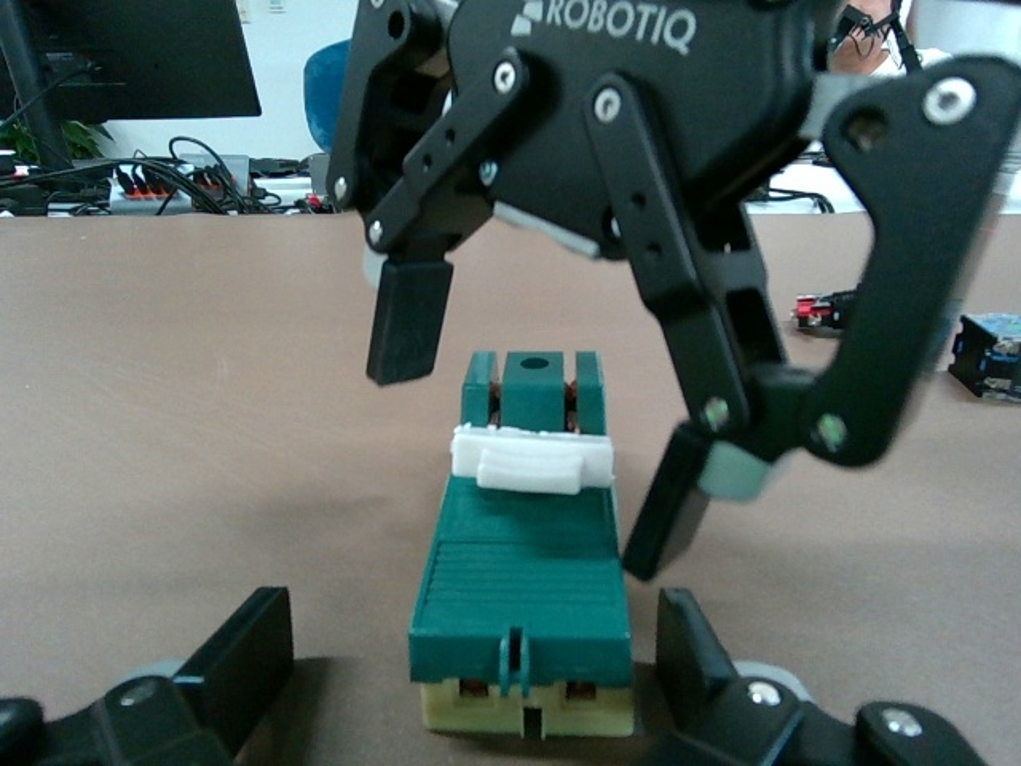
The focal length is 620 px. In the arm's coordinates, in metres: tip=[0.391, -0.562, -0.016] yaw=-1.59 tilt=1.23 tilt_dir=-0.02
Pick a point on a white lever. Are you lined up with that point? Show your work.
White lever: pixel (535, 457)
Spot straight below the gripper: (476, 623)
Gap right in the picture ≈ 0.015 m
Gap up in the picture ≈ -0.003 m
Picture right, in the arm's axes = (cos(yaw), sin(yaw)) = (cos(-1.59), sin(-1.59)) = (-0.019, -1.000)
Picture up, in the arm's axes = (-sin(yaw), cos(yaw)) = (1.000, -0.019)
Move = gap right × picture right + gap up × picture up = 0.015 × (-0.019, -1.000) + (-0.003) × (1.000, -0.019) = (-0.003, -0.015) m
Target = tip + move = (0.391, -0.562) + (-0.003, -0.015) = (0.388, -0.577) m
Length of the move = √((-0.003)² + (-0.015)²) = 0.015 m
Lined up (within 0.02 m)? 0.015 < 0.02, so yes
